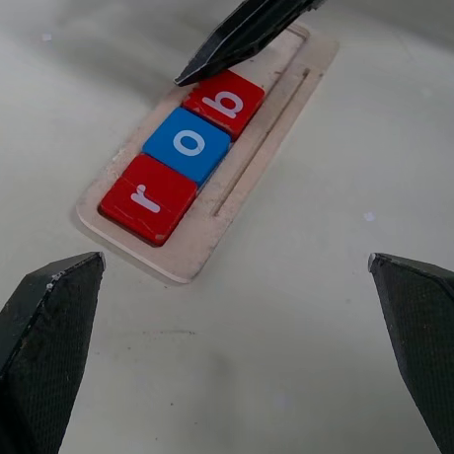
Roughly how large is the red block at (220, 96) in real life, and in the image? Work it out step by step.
Actual size ~ 3.0 cm
Edges: (201, 83), (251, 117)
Size in pixels = sqrt((251 - 201)**2 + (117 - 83)**2) = 60 px
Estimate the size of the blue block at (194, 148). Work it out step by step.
Actual size ~ 3.2 cm
Edges: (160, 127), (218, 163)
Size in pixels = sqrt((218 - 160)**2 + (163 - 127)**2) = 68 px
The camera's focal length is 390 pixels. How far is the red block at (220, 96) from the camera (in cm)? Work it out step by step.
Depth = focal length * actual size / size in pixels = 390 * 3.0 / 60 = 19.5 cm
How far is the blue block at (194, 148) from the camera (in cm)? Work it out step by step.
Depth = focal length * actual size / size in pixels = 390 * 3.2 / 68 = 18.4 cm
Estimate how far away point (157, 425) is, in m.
0.136
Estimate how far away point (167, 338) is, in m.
0.150
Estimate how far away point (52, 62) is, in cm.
19.9
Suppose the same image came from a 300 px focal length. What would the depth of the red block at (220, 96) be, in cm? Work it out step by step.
Depth = focal length * actual size / size in pixels = 300 * 3.0 / 60 = 15.0 cm
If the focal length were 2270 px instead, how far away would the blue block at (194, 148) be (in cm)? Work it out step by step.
Depth = focal length * actual size / size in pixels = 2270 * 3.2 / 68 = 106.8 cm
